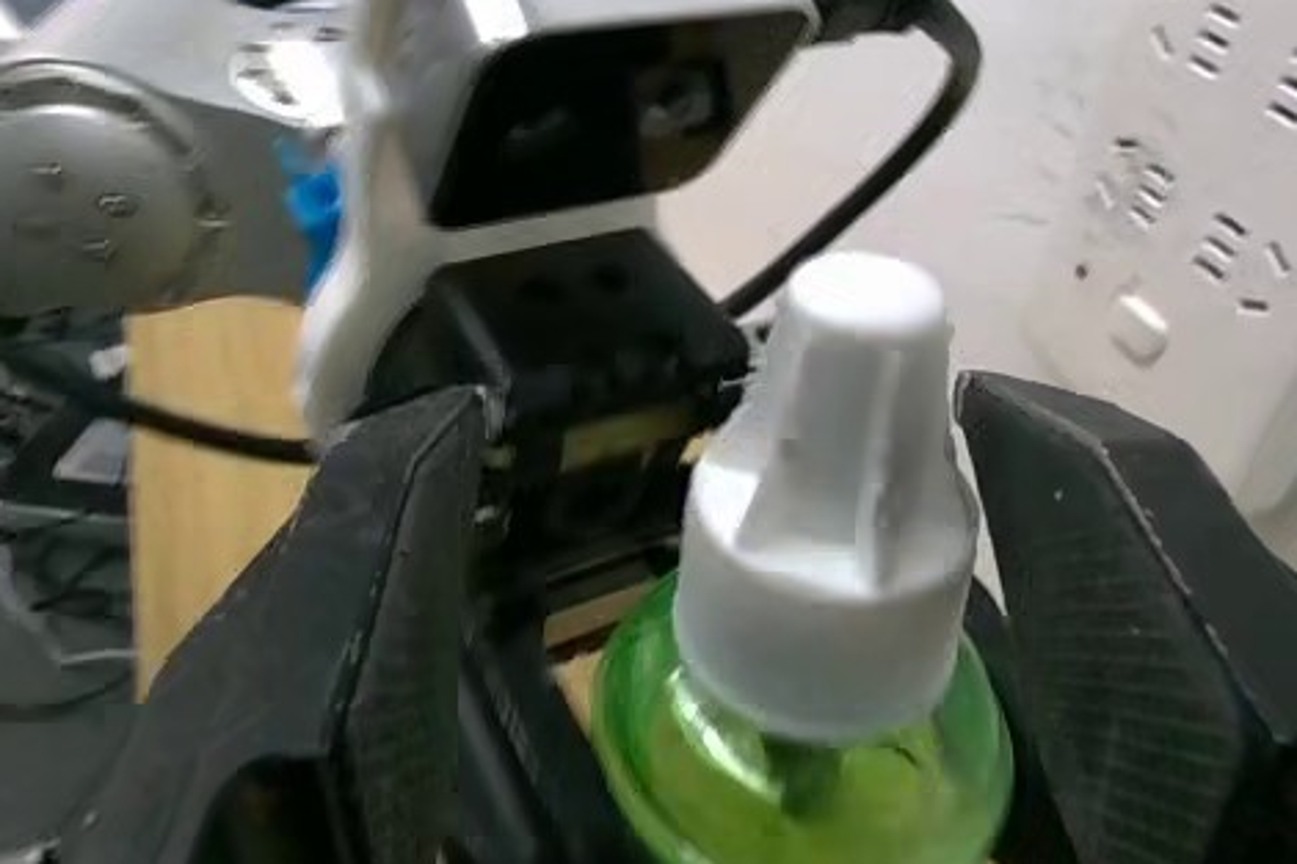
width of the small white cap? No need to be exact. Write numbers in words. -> Twenty-three millimetres
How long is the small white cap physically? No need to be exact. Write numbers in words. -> Forty-one millimetres
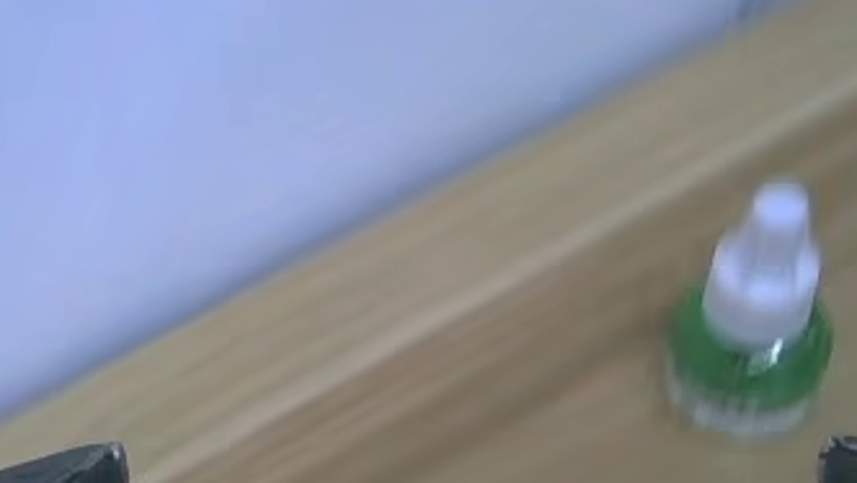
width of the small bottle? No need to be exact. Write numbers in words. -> Thirty-nine millimetres
